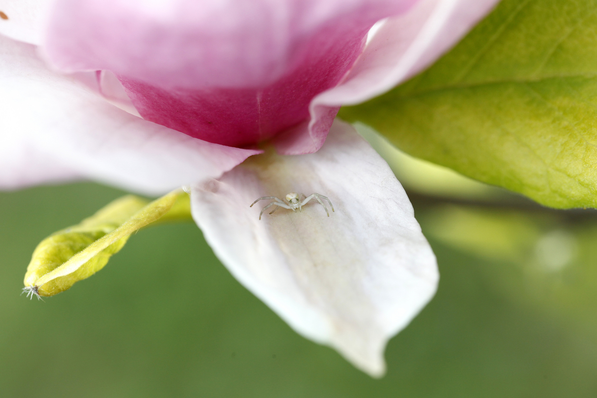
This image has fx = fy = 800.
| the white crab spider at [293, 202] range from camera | 14cm |
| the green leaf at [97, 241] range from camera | 16cm |
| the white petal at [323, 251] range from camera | 14cm |
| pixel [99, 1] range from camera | 12cm |
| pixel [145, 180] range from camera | 12cm |
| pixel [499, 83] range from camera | 16cm |
